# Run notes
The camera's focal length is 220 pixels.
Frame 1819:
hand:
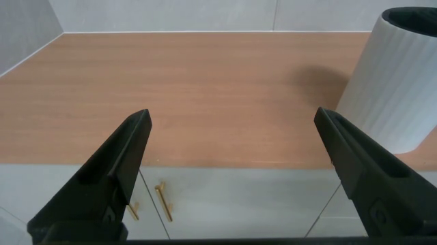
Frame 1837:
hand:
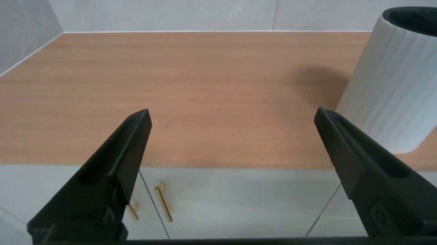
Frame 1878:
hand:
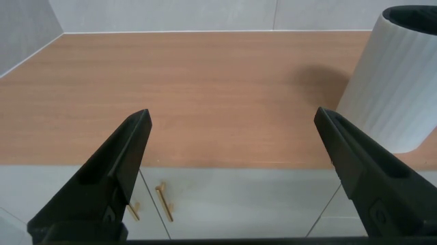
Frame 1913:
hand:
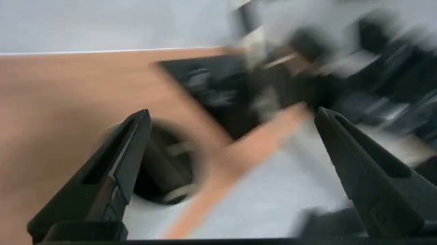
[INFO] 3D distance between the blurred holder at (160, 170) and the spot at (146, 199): 0.046m
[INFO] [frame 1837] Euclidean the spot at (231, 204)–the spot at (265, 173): 0.141m
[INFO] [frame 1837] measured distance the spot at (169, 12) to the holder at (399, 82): 0.701m
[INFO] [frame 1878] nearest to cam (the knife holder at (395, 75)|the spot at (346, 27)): the knife holder at (395, 75)
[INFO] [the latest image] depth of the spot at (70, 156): 0.398m
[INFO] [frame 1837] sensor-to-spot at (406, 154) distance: 0.377m
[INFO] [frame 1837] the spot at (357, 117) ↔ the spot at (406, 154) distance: 0.110m
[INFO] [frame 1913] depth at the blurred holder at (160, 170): 0.296m
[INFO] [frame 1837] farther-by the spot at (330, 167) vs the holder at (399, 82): 0.057m
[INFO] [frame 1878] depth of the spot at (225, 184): 0.424m
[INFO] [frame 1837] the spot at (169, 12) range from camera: 0.764m
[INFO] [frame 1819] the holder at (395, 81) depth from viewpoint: 0.304m
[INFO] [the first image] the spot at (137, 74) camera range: 0.587m
